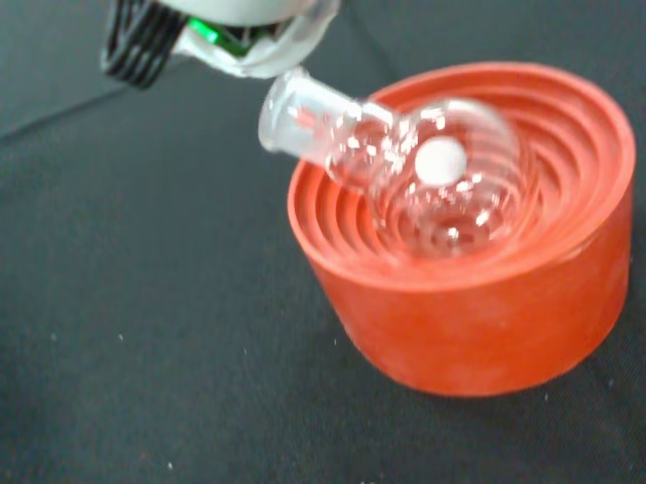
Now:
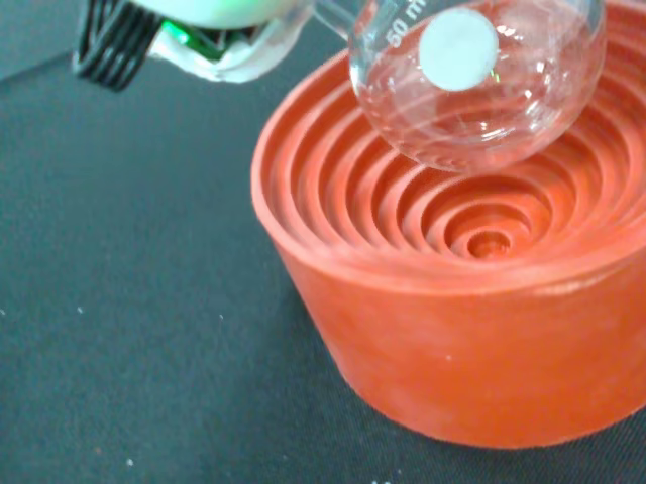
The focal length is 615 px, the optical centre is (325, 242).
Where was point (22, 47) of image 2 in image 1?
[50, 85]
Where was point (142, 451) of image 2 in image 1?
[180, 456]
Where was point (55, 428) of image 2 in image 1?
[106, 437]
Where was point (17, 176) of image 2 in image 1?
[56, 213]
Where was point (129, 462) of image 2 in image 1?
[169, 465]
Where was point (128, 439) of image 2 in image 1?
[169, 447]
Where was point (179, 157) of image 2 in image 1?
[200, 200]
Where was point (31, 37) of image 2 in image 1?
[58, 75]
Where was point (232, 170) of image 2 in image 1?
[247, 214]
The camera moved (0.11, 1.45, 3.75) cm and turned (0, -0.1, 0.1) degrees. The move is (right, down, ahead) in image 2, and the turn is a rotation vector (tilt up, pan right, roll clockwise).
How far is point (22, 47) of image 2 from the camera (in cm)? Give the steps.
In image 1: (50, 85)
Lens distortion: small
With the camera's turn undone = (50, 85) rotated by (0, 0.1, -0.1) degrees = (51, 86)
Parallax in y = 86 − 47 = 39 px
Pixels from centre = 86 − 242 = -156 px
Depth = (focal length × move down − pixels from centre × move ahead) ÷ parallax = (615 × 1.45 − (-156) × 3.75) ÷ 39 = (891.75 − (-585)) ÷ 39 = 1476.75 ÷ 39 = 37.9 cm
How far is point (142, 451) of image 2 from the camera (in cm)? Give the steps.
In image 1: (180, 456)
Lens distortion: small
With the camera's turn undone = (180, 456) rotated by (0, 0.1, -0.1) degrees = (182, 456)
Parallax in x = 182 − 142 = 40 px
Pixels from centre = 182 − 325 = -143 px
Depth = (focal length × move right − pixels from centre × move ahead) ÷ parallax = (615 × 0.11 − (-143) × 3.75) ÷ 40 = (67.65 − (-536.25)) ÷ 40 = 603.9 ÷ 40 = 15.1 cm
